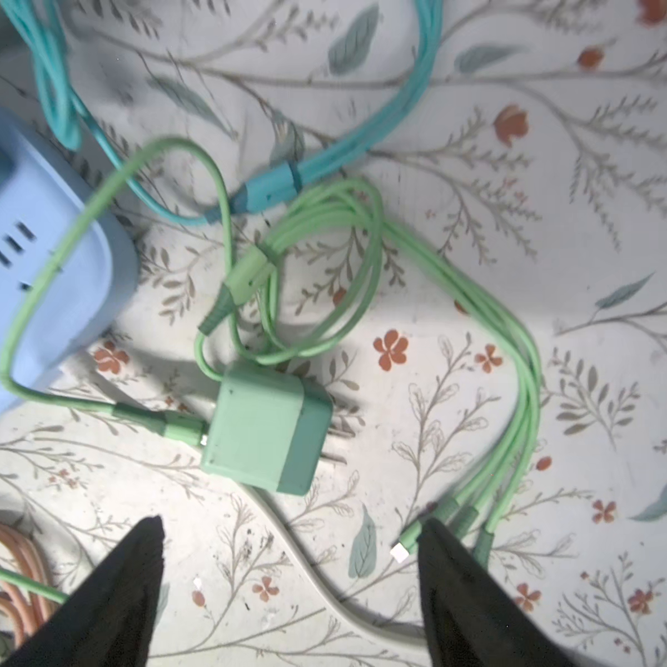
(1) Width across the teal plug seen at <272, 418>, please. Answer in cm. Just the number.
Solution: 4.4
(2) distance camera the teal plug seen at <272, 418>
Answer in cm. Just the number.
Solution: 14.6
